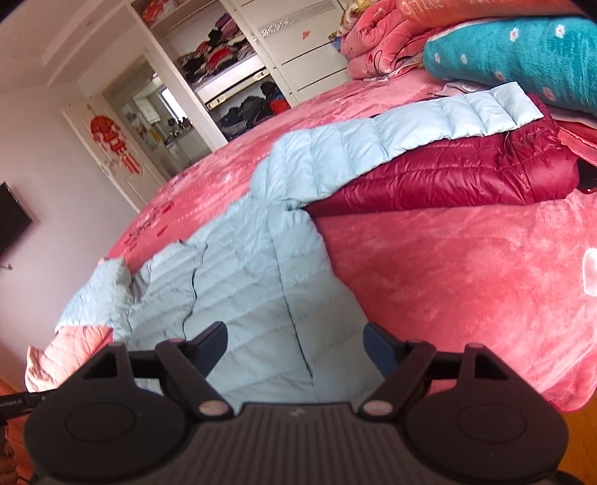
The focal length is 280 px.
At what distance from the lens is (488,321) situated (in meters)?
0.174

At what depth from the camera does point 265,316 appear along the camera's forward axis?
0.915ft

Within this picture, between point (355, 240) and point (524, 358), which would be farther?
point (355, 240)

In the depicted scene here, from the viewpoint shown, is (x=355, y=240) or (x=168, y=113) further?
(x=168, y=113)

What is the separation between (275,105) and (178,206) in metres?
1.839

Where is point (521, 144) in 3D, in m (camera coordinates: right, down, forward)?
(0.241, -0.125, 0.207)

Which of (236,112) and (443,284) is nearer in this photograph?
(443,284)

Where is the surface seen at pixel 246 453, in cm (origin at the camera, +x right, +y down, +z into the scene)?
(-0.9, 3.5, 4.2)

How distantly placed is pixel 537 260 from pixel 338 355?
0.633 ft

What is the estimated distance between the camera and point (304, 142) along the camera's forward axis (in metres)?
0.394

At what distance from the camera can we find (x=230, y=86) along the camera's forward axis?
6.905 feet

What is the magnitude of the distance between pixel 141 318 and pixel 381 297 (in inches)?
14.90

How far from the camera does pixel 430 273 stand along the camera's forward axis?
0.763 ft

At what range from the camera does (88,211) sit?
188.2cm

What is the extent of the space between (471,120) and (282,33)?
7.701 ft

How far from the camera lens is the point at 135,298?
47.5 centimetres

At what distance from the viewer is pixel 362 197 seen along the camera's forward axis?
33.3 centimetres
